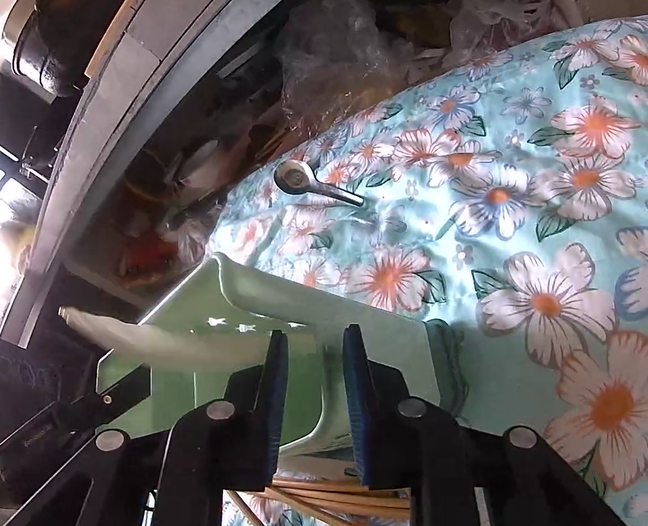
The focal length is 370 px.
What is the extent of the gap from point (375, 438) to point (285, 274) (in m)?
0.271

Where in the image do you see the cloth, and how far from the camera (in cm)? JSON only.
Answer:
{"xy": [585, 275], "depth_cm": 14.9}

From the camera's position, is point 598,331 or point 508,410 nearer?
point 598,331

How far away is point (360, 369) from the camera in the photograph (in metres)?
0.093

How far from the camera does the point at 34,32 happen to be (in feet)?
1.275

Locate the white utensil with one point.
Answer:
(150,332)

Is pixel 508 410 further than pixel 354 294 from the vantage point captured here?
No

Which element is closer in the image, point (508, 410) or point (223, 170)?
point (508, 410)

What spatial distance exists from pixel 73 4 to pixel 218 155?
0.507 m

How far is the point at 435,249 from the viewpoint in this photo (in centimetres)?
24.1

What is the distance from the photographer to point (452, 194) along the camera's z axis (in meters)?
0.245

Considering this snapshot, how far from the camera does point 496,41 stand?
1.240ft

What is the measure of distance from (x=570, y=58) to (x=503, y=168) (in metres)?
0.137

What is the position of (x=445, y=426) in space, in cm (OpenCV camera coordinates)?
(2.7, 3.6, 7.1)

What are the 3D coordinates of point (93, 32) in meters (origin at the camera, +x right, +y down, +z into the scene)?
(-0.407, -0.408, 0.456)

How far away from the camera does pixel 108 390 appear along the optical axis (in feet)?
0.592

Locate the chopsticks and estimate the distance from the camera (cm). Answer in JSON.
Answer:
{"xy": [346, 504], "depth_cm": 18.8}

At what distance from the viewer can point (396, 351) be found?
165 mm

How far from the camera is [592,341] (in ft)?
0.438

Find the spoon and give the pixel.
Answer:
(311, 183)

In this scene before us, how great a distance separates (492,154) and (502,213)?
64 millimetres

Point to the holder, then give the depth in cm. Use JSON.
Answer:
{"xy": [269, 299], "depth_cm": 12.4}
